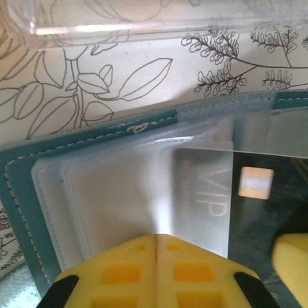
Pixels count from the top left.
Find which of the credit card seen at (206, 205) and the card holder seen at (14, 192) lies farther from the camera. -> the credit card
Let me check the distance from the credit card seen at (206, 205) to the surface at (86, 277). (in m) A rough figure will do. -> Best guess: 0.05 m.
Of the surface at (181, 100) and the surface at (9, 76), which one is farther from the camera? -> It would be the surface at (181, 100).
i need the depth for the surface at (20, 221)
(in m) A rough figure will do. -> It's roughly 0.07 m from the lens.
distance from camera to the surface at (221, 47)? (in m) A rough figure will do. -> Around 0.09 m.
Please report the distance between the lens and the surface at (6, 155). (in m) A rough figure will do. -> Close to 0.07 m.
